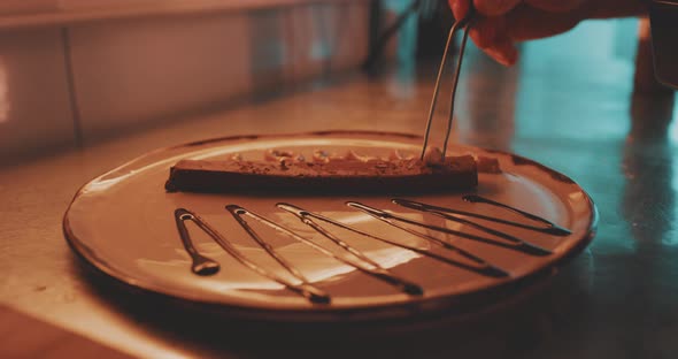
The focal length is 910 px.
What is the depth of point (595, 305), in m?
0.397
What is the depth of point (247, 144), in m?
0.597
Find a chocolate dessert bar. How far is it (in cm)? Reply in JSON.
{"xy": [324, 174], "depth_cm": 50.4}
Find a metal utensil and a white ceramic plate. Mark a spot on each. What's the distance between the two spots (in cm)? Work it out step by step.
Metal utensil: pixel (455, 79), depth ≈ 48.9 cm
White ceramic plate: pixel (161, 257), depth ≈ 41.2 cm
Difference in the image plane ≈ 16.8 cm
Depth difference = 48.9 - 41.2 = 7.7 cm
Straight-line distance = √(difference in the image plane² + depth difference²) = √(16.8² + 7.7²) = 18.5 cm
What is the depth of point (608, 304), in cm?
39.9
